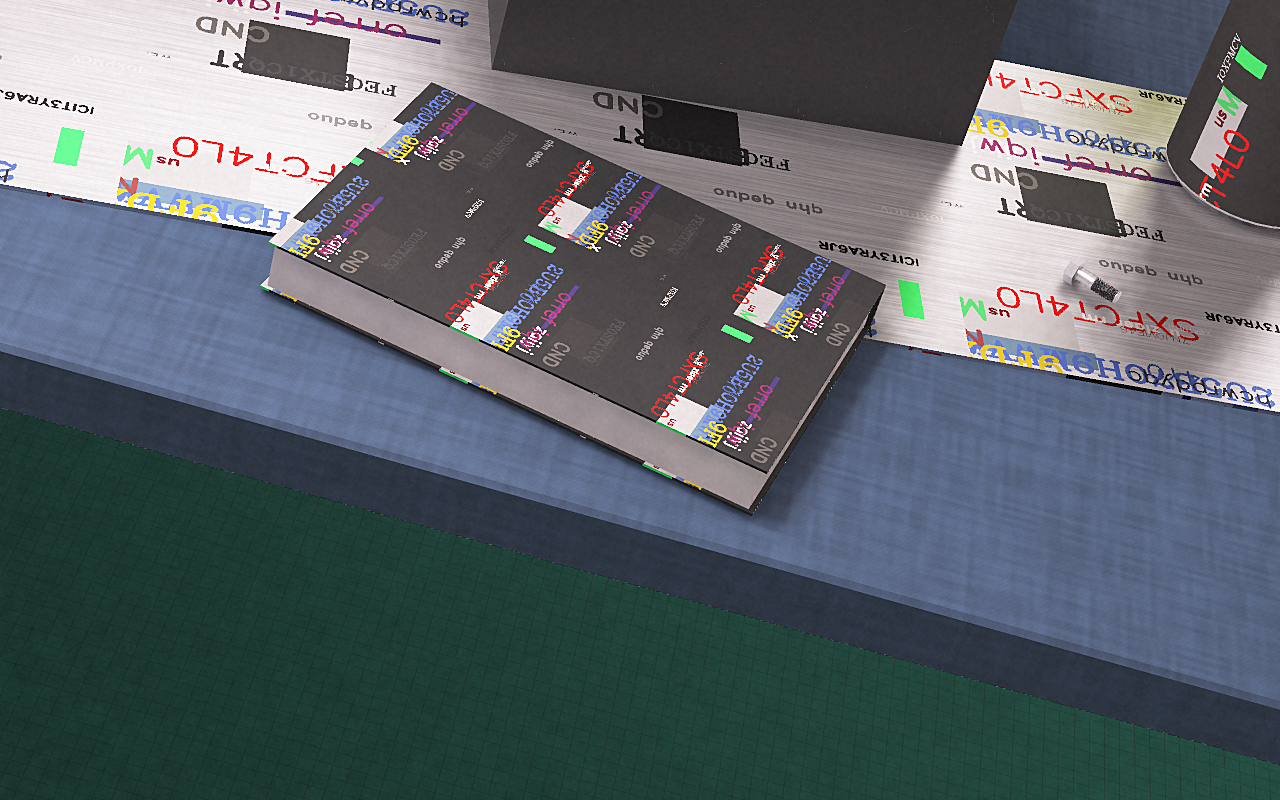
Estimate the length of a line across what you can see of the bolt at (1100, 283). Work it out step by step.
Real size ≈ 2.3 cm
Endpoints: (1067, 267), (1120, 293)
Apparent size = √((1120 - 1067)² + (293 - 267)²) = 59 px
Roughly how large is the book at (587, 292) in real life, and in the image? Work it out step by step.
Real size ≈ 19.3 cm
Endpoints: (336, 176), (822, 402)
Apparent size = √((822 - 336)² + (402 - 176)²) = 536 px
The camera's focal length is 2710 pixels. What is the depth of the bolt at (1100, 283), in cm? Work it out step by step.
Depth = focal length × real size / apparent size = 2710 × 2.3 / 59 = 105.6 cm
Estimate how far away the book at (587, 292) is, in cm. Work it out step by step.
Depth = focal length × real size / apparent size = 2710 × 19.3 / 536 = 97.6 cm
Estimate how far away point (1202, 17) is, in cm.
127.1
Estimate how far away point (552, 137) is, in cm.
102.3
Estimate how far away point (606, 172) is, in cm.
101.4
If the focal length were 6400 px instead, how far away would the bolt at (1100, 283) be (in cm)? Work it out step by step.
Depth = focal length × real size / apparent size = 6400 × 2.3 / 59 = 249.5 cm
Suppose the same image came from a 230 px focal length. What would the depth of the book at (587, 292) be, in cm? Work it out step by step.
Depth = focal length × real size / apparent size = 230 × 19.3 / 536 = 8.3 cm
